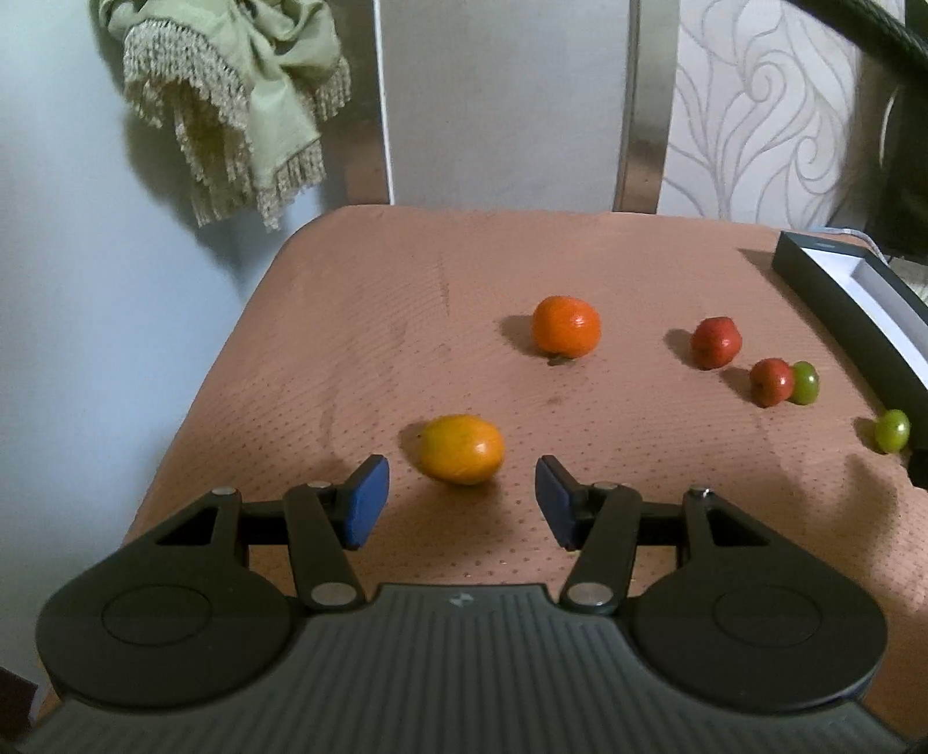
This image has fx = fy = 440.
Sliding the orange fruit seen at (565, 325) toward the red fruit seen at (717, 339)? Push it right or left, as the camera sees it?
Right.

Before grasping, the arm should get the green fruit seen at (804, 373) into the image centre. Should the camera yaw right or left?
Right.

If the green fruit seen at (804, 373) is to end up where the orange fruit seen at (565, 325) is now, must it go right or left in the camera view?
Left.

